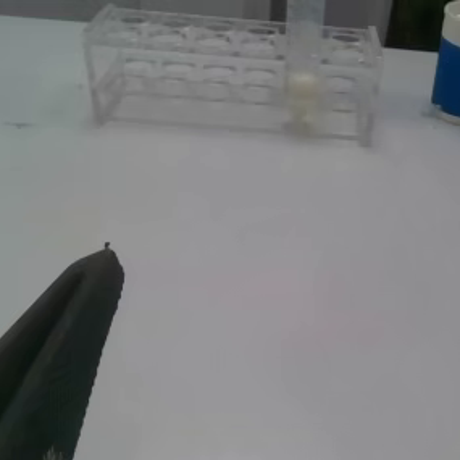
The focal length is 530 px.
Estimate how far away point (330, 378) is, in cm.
27.3
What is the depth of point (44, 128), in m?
0.440
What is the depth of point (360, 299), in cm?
31.6
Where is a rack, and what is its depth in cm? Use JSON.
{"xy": [217, 58], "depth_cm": 43.6}
